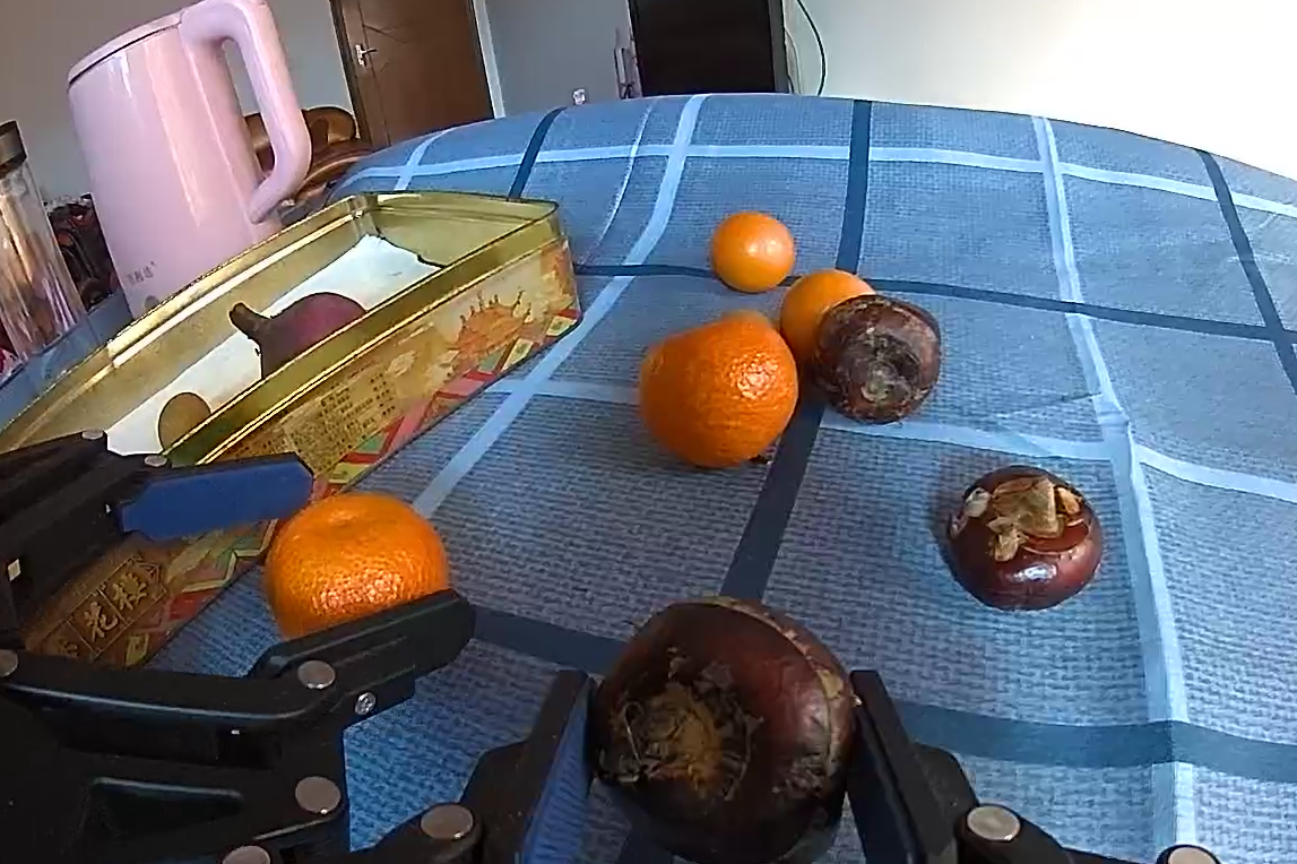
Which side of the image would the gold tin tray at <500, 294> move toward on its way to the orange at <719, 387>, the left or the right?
right

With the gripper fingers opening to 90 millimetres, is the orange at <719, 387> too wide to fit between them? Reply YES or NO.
NO

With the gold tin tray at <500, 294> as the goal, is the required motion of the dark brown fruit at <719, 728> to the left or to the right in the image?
left

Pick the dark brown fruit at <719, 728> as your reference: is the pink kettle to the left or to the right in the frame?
left

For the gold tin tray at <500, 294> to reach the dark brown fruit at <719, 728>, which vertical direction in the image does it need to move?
down

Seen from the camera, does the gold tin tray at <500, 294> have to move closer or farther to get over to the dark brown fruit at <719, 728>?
closer

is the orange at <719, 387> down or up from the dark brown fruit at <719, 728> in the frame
up

